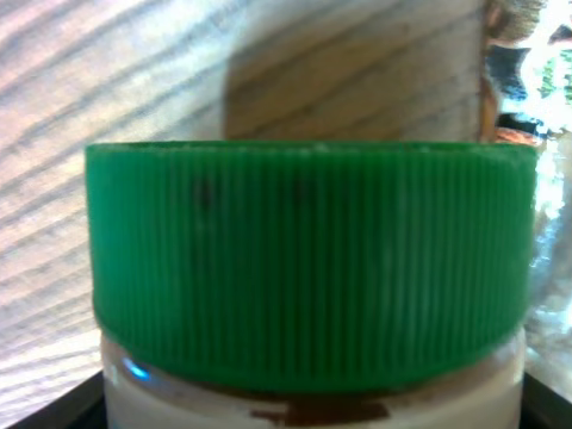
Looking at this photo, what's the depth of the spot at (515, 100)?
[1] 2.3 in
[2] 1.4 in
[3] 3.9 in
[3] 3.9 in
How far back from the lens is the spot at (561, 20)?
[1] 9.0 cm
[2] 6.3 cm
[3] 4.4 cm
[1] 9.0 cm
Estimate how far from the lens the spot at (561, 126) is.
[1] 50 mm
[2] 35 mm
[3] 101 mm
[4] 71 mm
[3] 101 mm
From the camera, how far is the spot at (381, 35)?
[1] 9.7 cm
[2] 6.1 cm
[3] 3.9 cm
[1] 9.7 cm
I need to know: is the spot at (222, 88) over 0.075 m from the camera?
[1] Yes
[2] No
[1] Yes
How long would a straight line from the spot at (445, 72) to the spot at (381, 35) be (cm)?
2.0 cm
